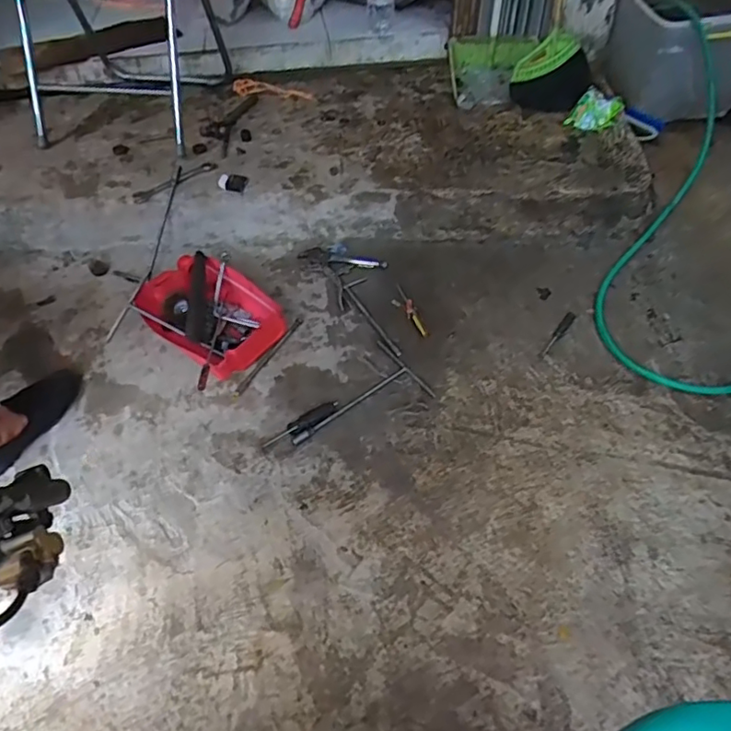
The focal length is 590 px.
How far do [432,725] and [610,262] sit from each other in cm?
112.3

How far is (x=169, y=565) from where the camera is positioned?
1.054 m

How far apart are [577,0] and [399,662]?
1763mm

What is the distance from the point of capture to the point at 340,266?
1.470m

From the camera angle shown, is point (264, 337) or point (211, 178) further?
point (211, 178)

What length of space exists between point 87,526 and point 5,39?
5.235 ft

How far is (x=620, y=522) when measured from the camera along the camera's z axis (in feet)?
3.560

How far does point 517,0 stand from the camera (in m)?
1.637

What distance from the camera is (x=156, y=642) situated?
3.219 feet

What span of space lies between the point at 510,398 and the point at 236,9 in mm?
1491

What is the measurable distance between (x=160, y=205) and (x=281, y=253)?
0.310 meters

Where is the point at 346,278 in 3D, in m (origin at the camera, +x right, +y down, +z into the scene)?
(-0.047, -0.215, 1.454)

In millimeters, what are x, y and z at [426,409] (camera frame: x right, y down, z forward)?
(129, 92, 1236)

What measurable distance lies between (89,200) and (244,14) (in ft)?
2.928

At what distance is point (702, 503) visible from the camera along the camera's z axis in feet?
3.603

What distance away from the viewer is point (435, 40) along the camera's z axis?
1788 mm

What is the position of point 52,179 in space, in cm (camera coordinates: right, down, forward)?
(-77.6, -46.2, 145.8)

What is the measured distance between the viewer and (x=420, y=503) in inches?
43.82

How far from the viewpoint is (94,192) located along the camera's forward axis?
56.54 inches

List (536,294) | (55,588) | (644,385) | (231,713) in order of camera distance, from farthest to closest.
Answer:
(536,294) → (644,385) → (55,588) → (231,713)

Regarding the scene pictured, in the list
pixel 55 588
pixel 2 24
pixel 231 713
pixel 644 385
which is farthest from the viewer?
pixel 2 24

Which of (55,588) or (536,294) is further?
(536,294)

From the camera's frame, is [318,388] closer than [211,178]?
Yes
